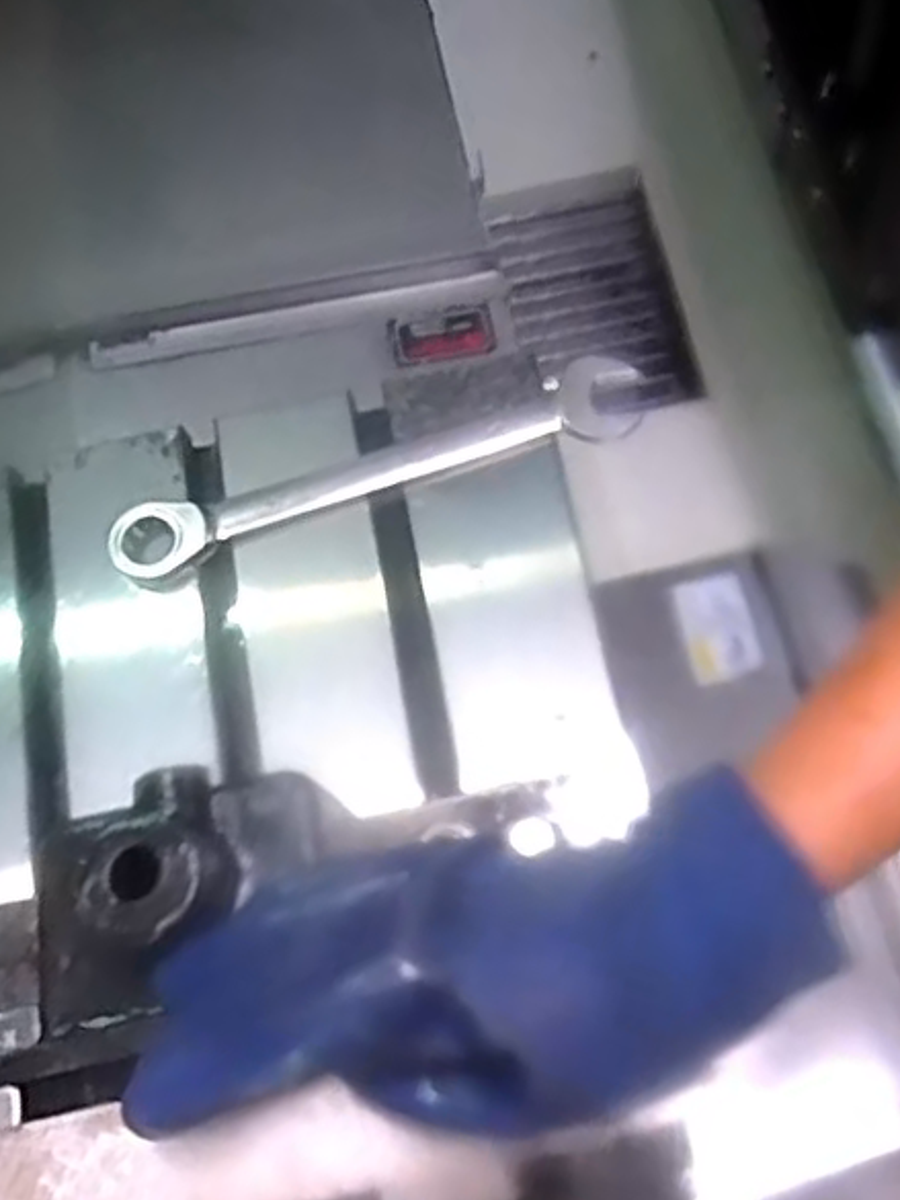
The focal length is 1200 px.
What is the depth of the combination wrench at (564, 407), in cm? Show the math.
Edge pixels: (110, 561), (642, 384)
Actual span across the line of sight: about 31.4 cm
Span in pixels = sqrt((642 - 110)^2 + (561 - 384)^2) = 561 px
Depth = focal length * actual span / span in pixels = 1200 * 31.4 / 561 = 67.2 cm
